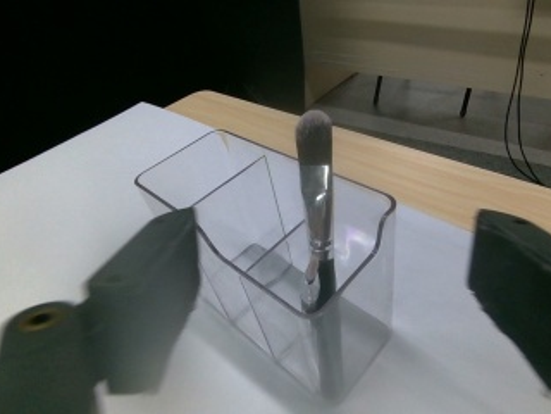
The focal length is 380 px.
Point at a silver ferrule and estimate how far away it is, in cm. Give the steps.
Position in the image: (317, 194)
Opposite edges: (315, 166), (323, 259)
Span in the image = √((323 - 315)² + (259 - 166)²) = 93 px
Real span ≈ 4.4 cm
Depth = focal length × real span / span in the image = 380 × 4.4 / 93 = 18.0 cm
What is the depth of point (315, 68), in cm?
162.7
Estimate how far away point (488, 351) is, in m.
0.20
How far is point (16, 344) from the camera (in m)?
0.05
